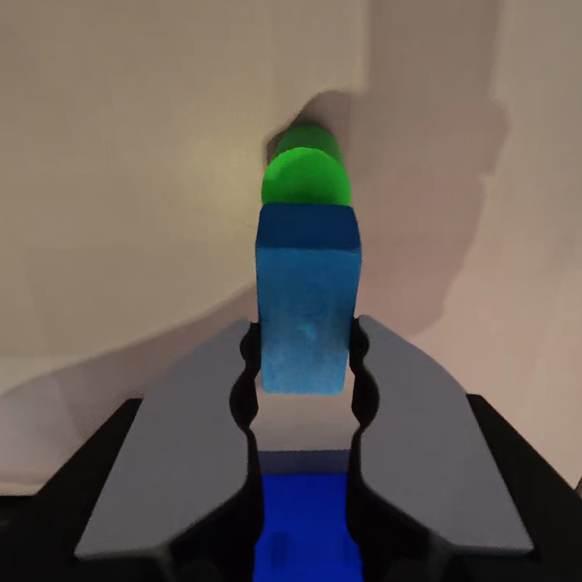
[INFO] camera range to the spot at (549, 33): 17.2 cm.
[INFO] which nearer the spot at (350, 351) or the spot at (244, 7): The spot at (350, 351).
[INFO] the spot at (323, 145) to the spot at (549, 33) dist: 10.4 cm.
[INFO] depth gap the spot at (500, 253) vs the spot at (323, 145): 5.8 cm.
